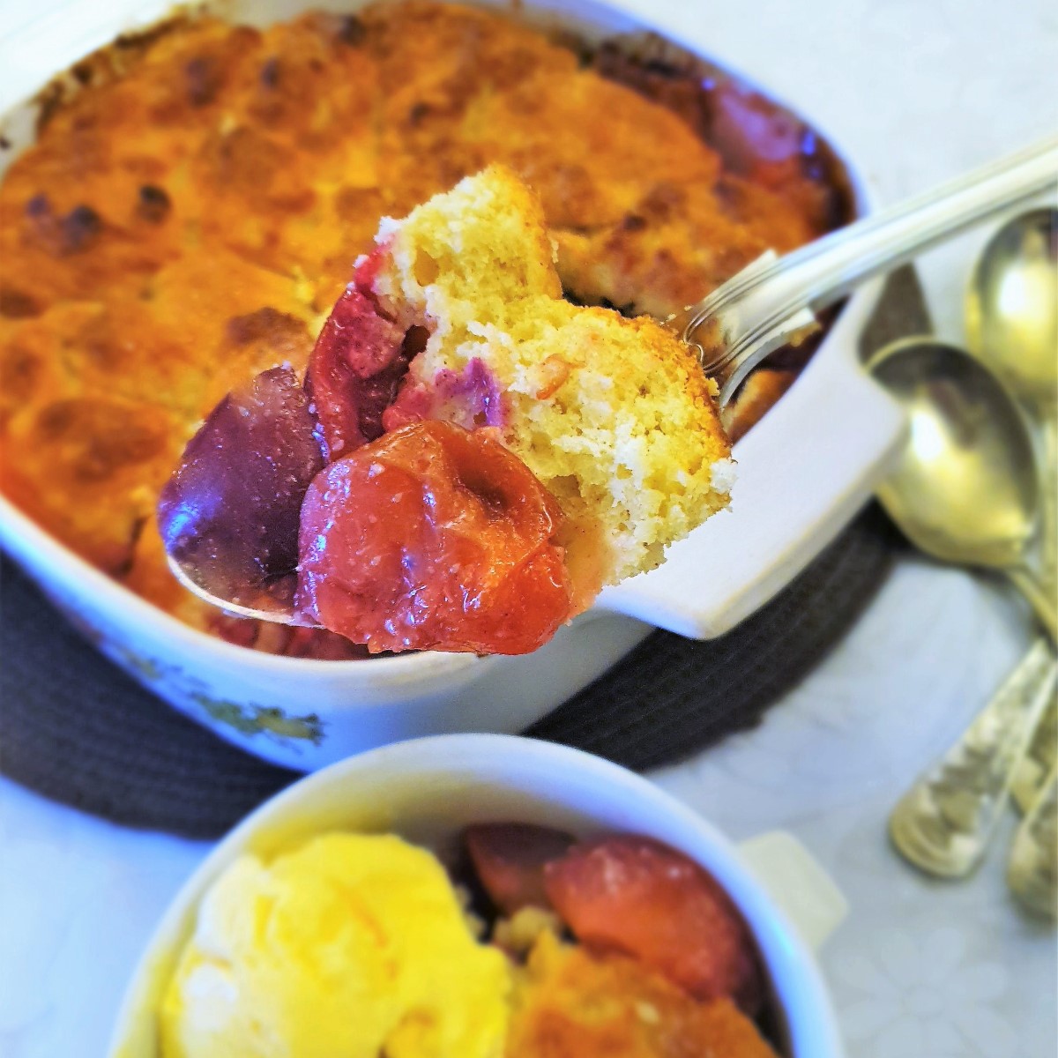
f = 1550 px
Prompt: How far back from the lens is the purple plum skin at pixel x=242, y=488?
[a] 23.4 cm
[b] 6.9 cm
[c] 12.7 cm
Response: a

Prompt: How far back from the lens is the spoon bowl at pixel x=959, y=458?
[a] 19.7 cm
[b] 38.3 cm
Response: b

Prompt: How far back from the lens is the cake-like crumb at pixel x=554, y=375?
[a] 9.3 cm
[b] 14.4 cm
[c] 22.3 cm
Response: c

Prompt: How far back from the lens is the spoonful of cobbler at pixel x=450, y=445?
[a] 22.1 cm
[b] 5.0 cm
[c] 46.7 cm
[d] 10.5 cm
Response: a

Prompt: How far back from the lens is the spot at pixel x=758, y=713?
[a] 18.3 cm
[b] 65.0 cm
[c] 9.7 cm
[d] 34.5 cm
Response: d

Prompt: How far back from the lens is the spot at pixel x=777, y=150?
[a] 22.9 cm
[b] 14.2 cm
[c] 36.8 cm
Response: c

